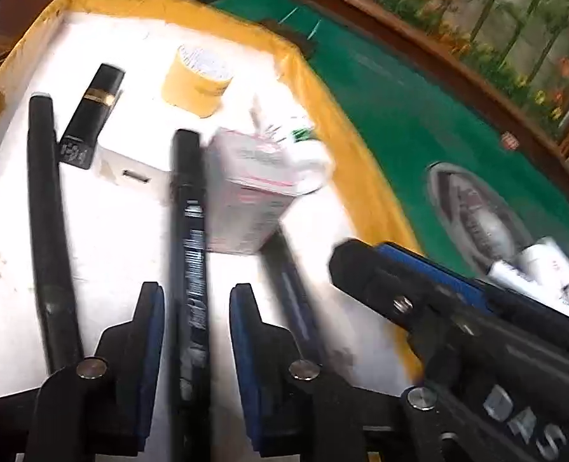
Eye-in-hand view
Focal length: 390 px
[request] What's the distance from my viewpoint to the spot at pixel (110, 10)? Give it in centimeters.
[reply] ~22.3 centimeters
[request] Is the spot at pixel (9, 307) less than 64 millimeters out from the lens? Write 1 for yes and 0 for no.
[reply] 0
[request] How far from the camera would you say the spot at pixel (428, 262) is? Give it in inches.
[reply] ~5.8 inches
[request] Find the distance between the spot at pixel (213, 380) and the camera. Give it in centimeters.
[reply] ~13.5 centimeters
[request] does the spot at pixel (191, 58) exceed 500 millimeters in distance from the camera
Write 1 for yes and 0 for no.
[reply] 0
